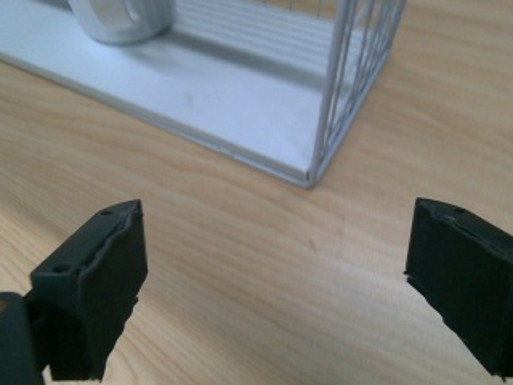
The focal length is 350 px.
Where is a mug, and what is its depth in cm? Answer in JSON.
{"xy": [122, 18], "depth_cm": 26.6}
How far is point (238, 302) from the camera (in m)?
0.17
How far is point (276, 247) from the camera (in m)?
0.19
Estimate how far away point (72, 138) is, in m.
0.24
